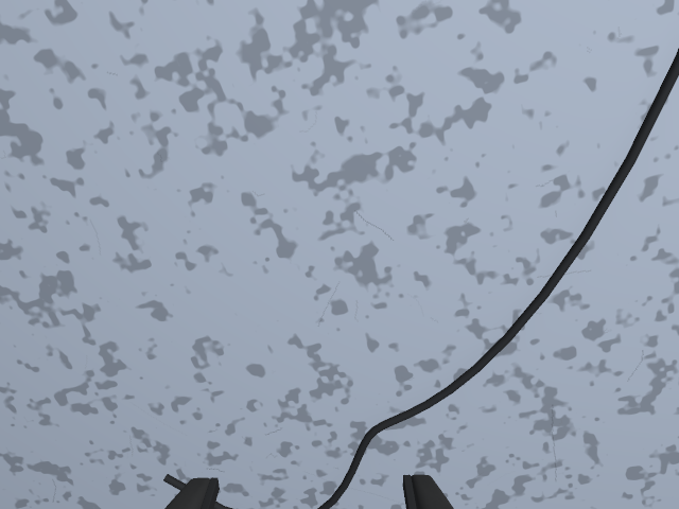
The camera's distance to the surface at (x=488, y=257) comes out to 210 mm.
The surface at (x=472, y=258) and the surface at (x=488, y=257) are 7 mm apart.
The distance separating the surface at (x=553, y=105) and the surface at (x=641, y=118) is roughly 35 mm.
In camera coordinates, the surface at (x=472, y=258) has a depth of 211 mm.
